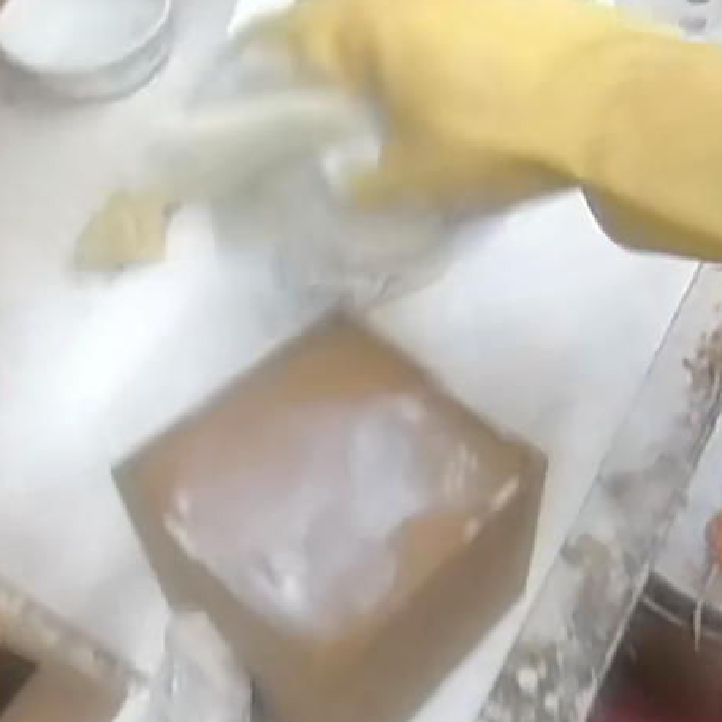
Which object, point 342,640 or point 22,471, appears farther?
point 22,471

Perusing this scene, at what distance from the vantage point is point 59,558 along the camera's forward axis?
1.572 ft

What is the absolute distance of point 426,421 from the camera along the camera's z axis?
0.350 metres

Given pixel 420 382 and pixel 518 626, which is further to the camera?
pixel 518 626

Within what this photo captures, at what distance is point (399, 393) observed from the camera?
14.07 inches

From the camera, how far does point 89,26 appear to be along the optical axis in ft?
2.243

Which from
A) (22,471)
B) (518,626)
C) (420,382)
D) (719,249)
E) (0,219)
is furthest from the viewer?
(0,219)

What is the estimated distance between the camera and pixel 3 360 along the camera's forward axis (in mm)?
558

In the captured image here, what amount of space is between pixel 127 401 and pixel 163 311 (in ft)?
0.185

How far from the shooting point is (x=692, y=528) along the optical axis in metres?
0.835

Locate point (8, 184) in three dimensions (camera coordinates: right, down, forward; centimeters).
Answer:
(-22.7, -11.8, 62.7)

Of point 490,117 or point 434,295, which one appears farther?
point 434,295

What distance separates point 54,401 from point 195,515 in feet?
0.772

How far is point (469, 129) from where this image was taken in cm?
26.3

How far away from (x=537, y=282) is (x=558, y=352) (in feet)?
0.145

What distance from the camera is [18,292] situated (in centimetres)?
58.2

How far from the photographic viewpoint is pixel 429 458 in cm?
34.2

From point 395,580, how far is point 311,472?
53mm

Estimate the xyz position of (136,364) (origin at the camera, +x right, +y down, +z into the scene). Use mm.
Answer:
(-123, 0, 538)

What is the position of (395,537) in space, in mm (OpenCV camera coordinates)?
(13, 60, 323)

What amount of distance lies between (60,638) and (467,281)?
0.875ft

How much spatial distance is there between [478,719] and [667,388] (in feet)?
0.603

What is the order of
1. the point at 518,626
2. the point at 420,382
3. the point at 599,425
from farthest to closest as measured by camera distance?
the point at 599,425 → the point at 518,626 → the point at 420,382
